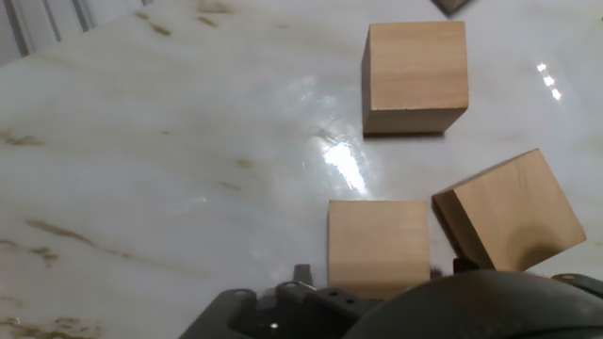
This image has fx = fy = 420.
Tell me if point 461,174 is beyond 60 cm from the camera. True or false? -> false
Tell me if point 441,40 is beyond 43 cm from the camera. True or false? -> false
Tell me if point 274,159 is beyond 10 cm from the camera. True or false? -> true
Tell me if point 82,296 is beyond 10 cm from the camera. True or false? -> true
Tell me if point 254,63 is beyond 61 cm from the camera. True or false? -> false
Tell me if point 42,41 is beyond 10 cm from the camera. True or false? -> true
